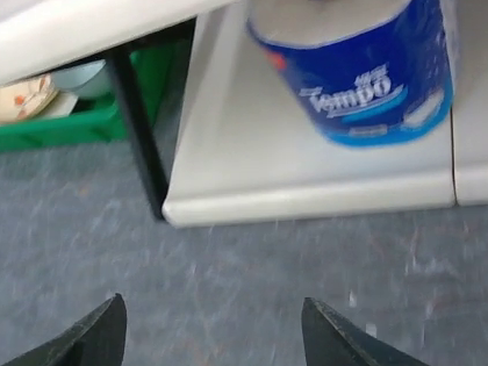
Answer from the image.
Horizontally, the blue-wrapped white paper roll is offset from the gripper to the right.
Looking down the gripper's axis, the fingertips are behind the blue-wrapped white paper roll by 5.8 inches.
